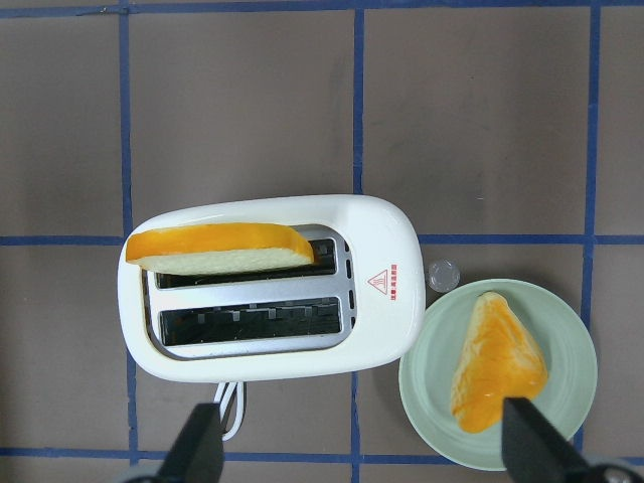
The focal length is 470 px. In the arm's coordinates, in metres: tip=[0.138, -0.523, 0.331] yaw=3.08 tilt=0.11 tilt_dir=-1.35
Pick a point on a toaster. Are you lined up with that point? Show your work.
Toaster: at (343, 312)
Where the gripper would land: (349, 319)
Gap right in the picture ≈ -0.004 m
Gap up in the picture ≈ 0.006 m
Picture right, in the arm's axes = (cos(yaw), sin(yaw)) = (cos(3.08), sin(3.08)) = (-0.998, 0.062)
Picture up, in the arm's axes = (-sin(yaw), cos(yaw)) = (-0.062, -0.998)
Move = gap right * picture right + gap up * picture up = -0.004 * (-0.998, 0.062) + 0.006 * (-0.062, -0.998) = (0.004, -0.006) m
Goal = tip + move = (0.138, -0.523) + (0.004, -0.006) = (0.142, -0.529) m
Distance to move = sqrt(0.004^2 + (-0.006)^2) = 0.007 m
Lined up (within 0.02 m)? 0.007 < 0.02, so yes
